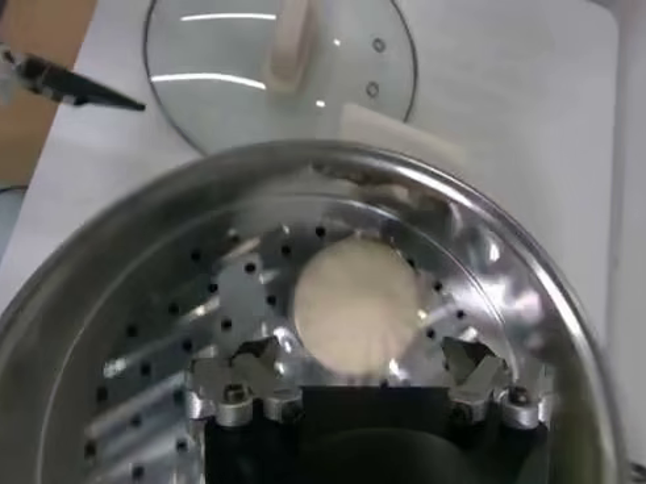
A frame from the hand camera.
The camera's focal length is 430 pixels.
### Can you tell how far point [409, 299] is from the camera? Reply in plain English.
Depth: 23.5cm.

### What depth does the camera see point [412, 457] at? Reply in plain English.
Somewhere near 12.4cm.

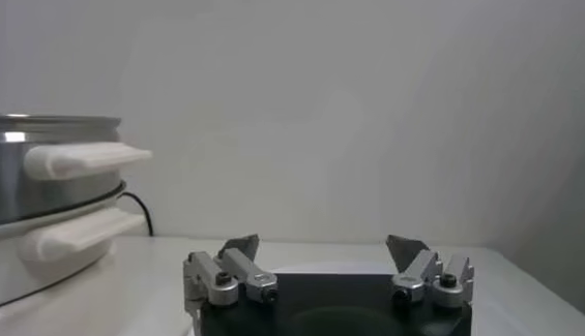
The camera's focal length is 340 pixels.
### Can you tell how far point [105, 39] is from the camera? Reply in plain English.
Depth: 62.2cm.

### What depth does the camera see point [147, 9] at? Reply in plain English.
Somewhere near 60.5cm.

